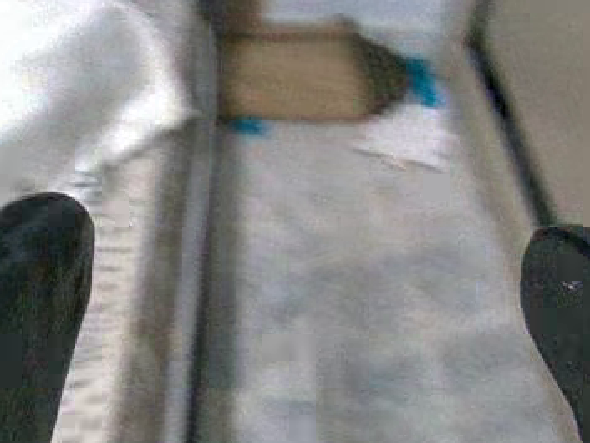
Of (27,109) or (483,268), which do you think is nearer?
(27,109)

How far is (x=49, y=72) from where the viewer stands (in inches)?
19.40

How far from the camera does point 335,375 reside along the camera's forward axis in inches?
37.43

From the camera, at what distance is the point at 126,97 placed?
22.98 inches

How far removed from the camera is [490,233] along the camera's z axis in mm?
1151

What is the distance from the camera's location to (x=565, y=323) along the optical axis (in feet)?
0.305

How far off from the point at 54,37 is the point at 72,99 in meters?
0.051

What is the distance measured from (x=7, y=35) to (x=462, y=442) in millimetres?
734

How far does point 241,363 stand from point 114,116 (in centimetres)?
47.6

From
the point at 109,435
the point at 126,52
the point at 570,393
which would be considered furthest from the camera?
the point at 126,52

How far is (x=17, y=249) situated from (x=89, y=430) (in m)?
0.404

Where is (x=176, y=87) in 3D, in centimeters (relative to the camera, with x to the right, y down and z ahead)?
(-10.6, -11.9, 59.8)

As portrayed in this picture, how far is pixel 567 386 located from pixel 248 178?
3.634ft

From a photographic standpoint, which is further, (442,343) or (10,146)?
(442,343)

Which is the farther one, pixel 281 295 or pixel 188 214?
pixel 281 295

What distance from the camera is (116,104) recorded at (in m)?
0.578

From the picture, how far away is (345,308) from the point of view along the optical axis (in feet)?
3.360

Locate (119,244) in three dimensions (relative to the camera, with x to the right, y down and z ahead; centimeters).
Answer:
(-14.3, 1.9, 54.9)

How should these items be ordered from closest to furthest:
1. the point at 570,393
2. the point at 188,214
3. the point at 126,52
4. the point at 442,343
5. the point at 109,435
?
the point at 570,393 → the point at 109,435 → the point at 126,52 → the point at 188,214 → the point at 442,343

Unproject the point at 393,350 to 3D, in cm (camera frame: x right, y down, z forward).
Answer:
(14.0, 18.4, 98.4)

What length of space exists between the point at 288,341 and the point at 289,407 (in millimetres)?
100

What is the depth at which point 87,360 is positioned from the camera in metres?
0.477

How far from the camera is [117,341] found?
49.2 centimetres
